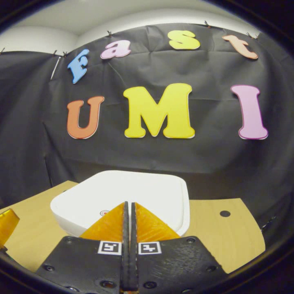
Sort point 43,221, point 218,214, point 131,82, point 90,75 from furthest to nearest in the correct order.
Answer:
point 90,75
point 131,82
point 218,214
point 43,221

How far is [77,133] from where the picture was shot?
750 millimetres

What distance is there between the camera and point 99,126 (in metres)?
0.709

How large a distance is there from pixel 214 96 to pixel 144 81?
36.9 centimetres

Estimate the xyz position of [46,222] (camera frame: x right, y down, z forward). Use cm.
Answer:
(-42.0, 36.7, 33.3)

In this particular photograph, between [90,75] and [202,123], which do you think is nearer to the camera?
[202,123]

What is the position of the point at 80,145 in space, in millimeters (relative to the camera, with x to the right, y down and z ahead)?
(-423, -10, 752)

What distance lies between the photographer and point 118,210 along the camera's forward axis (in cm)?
11.8

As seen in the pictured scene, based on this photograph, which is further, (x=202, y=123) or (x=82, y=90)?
(x=82, y=90)

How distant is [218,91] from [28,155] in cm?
134.0

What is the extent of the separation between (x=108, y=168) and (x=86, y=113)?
0.417 m

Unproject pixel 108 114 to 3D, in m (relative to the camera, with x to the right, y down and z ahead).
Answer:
(-0.217, -0.215, 0.691)

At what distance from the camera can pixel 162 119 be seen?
0.611 metres

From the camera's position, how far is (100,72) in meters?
0.693

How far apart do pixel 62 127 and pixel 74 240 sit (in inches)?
37.53

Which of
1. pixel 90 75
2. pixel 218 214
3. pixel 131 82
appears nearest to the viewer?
pixel 218 214

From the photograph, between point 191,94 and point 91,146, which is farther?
point 91,146

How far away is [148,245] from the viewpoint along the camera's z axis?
57mm

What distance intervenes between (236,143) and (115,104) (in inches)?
25.98

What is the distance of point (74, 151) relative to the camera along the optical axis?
0.767m

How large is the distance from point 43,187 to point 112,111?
93.8 cm

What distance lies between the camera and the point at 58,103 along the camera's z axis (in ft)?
2.569

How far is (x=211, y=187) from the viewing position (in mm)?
562
